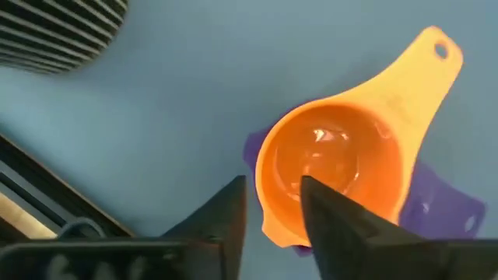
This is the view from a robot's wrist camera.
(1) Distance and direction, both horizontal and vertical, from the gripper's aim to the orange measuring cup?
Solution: 4.5 cm right, then 0.6 cm up
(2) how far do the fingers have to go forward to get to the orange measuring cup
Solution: approx. 4.5 cm
